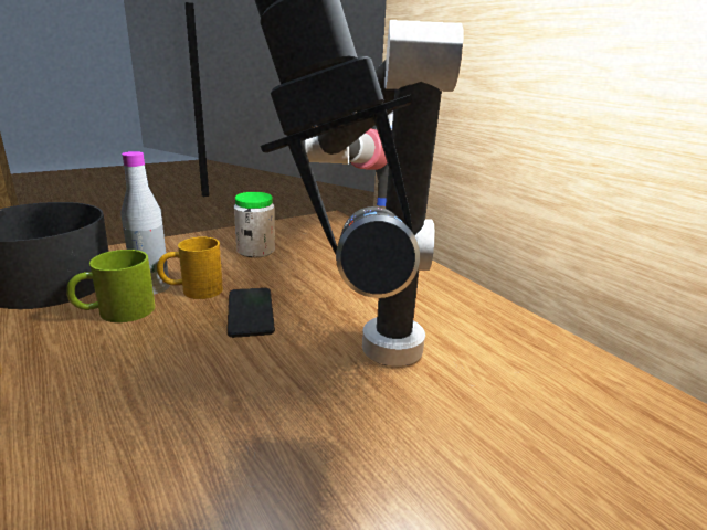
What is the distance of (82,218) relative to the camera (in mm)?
881

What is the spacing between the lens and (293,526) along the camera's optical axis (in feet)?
1.395

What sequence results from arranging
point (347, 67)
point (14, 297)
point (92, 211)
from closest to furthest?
point (347, 67)
point (14, 297)
point (92, 211)

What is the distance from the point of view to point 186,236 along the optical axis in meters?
1.055

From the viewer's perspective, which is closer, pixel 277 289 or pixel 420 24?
pixel 420 24

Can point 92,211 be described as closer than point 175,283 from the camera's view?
No

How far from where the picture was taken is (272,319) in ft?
2.403

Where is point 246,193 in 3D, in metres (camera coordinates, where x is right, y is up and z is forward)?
(-0.216, 0.144, 0.963)

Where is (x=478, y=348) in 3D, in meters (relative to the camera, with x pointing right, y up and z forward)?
(0.184, -0.123, 0.700)

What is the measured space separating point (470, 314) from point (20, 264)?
70.2cm

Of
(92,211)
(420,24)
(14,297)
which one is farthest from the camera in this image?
(92,211)

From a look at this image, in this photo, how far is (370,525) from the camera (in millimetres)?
430

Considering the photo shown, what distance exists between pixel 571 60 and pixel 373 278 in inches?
25.78

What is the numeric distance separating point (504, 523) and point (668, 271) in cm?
51.1

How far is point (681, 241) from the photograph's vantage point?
0.712 metres

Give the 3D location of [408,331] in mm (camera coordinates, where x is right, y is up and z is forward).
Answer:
(75, -91, 652)

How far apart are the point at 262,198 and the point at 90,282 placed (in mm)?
338

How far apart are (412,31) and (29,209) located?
29.88 inches

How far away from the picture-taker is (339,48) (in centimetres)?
37.5

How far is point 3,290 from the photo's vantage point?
72.9 cm

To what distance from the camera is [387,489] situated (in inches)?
18.32

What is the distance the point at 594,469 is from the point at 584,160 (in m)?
0.522

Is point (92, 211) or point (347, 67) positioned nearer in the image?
point (347, 67)
